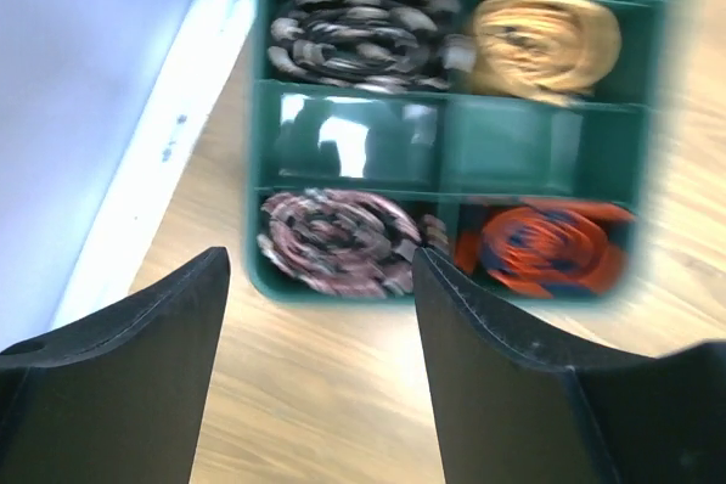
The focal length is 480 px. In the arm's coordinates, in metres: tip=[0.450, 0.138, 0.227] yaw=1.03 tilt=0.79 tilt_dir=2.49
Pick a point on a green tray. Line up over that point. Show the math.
Green tray: pixel (456, 146)
Where the gripper would land: (304, 207)
Offset right in the picture ~ 0.108 m
Offset up in the picture ~ 0.037 m
Picture right, in the arm's axes = (cos(yaw), sin(yaw)) = (cos(1.03), sin(1.03)) = (0.515, 0.857)
Picture up, in the arm's axes = (-sin(yaw), cos(yaw)) = (-0.857, 0.515)
Move = offset right * picture right + offset up * picture up = 0.108 * (0.515, 0.857) + 0.037 * (-0.857, 0.515) = (0.024, 0.112) m
Target = tip + move = (0.450, 0.138) + (0.024, 0.112) = (0.474, 0.250) m
Length of the move = sqrt(0.024**2 + 0.112**2) = 0.115 m
Lined up before moving (within 0.02 m)? 0.115 >= 0.02, so no
